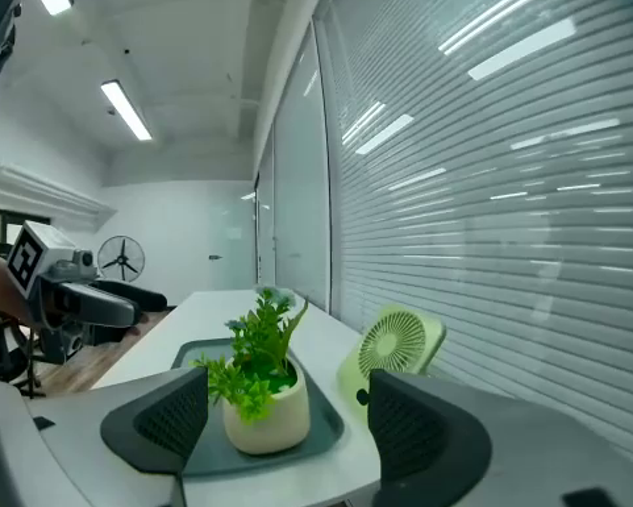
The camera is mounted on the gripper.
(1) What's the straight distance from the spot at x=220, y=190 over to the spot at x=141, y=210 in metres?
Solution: 1.45 metres
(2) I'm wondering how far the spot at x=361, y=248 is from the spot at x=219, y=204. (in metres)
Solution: 3.26 metres
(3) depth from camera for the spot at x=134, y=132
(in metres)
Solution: 1.74 metres
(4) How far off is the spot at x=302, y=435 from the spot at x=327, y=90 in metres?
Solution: 1.09 metres
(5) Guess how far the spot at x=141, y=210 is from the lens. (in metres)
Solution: 2.64 metres
